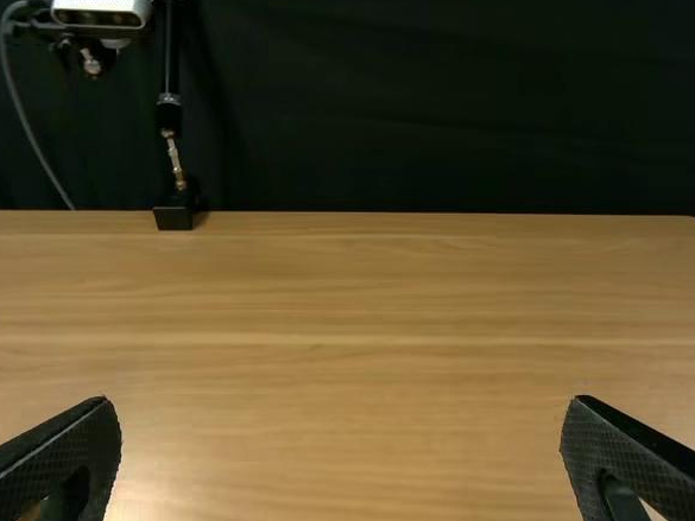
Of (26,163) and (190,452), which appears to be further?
(26,163)

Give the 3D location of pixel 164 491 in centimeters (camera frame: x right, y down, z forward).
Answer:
(-13.2, 16.7, 32.9)

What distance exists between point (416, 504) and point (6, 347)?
0.40m

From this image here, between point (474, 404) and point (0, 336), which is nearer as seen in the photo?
point (474, 404)

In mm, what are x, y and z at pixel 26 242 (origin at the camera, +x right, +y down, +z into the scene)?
(-405, -23, 567)

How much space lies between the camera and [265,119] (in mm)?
640

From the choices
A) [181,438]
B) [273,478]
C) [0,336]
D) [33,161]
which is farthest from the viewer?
[33,161]

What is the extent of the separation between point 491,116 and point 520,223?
14.8 cm

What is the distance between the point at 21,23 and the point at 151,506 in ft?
1.51

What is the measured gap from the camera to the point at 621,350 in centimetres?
44.2

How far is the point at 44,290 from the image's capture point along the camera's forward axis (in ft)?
1.64

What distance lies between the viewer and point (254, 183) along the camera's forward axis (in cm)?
70.0

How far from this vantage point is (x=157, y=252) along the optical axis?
553 millimetres

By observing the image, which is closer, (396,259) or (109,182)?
(396,259)

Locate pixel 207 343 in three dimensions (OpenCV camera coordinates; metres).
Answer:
(-0.135, 0.080, 0.441)

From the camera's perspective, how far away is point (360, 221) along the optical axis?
0.61 meters

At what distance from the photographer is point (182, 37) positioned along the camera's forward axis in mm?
583

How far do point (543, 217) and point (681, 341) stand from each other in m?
0.23

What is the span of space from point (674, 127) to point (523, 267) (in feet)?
0.97

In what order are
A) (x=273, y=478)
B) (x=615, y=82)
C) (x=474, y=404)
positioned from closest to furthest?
(x=273, y=478) < (x=474, y=404) < (x=615, y=82)

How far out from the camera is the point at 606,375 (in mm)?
418

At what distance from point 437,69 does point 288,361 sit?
0.41m

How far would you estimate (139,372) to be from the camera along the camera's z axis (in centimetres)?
41.3
